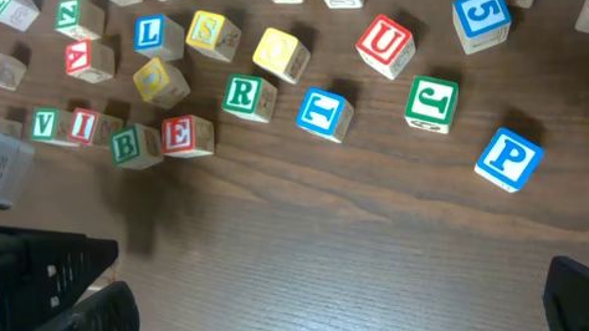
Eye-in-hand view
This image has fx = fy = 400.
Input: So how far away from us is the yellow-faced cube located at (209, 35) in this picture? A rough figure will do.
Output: 0.34m.
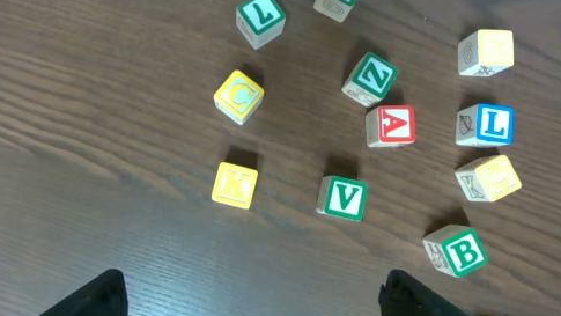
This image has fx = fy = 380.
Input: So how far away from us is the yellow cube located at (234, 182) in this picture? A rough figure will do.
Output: 0.29m.
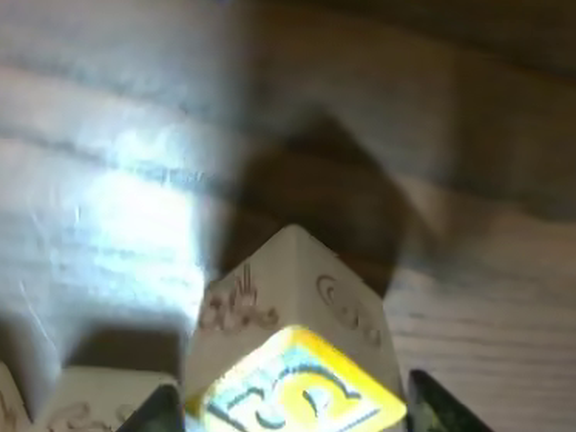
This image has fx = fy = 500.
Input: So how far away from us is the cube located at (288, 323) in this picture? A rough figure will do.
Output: 0.08m.
